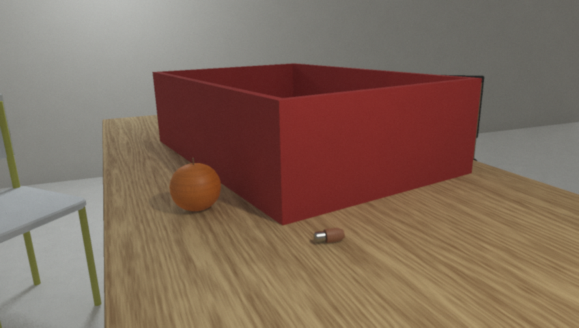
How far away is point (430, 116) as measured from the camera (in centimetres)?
69.1

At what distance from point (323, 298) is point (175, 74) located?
2.553 feet

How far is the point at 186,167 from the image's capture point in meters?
0.623

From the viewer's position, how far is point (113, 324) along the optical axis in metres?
0.391

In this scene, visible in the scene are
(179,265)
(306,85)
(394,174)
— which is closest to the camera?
(179,265)

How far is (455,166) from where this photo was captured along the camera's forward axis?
754 millimetres

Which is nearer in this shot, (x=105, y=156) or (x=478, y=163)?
(x=478, y=163)

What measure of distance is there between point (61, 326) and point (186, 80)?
1.318 metres

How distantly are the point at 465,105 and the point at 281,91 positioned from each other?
1.926ft

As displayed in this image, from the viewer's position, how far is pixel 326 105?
57.7 centimetres

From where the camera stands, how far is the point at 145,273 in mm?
475

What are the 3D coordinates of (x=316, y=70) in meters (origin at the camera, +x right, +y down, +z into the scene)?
(0.070, -0.241, 1.118)

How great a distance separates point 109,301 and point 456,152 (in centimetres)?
58.7

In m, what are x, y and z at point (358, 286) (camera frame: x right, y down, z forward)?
(0.070, 0.125, 0.442)

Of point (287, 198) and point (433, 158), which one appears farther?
point (433, 158)

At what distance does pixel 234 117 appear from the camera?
0.663 m

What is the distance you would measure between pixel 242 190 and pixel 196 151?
204mm

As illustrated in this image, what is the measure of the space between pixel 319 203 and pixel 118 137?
2.394 ft

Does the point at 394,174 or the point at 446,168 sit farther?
the point at 446,168

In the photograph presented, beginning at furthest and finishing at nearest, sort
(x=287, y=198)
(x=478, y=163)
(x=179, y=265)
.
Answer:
1. (x=478, y=163)
2. (x=287, y=198)
3. (x=179, y=265)

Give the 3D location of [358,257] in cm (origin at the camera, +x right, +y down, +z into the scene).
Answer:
(7.9, 10.8, 49.8)

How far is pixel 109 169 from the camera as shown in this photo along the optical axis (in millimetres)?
858

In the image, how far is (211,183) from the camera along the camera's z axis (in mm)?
617
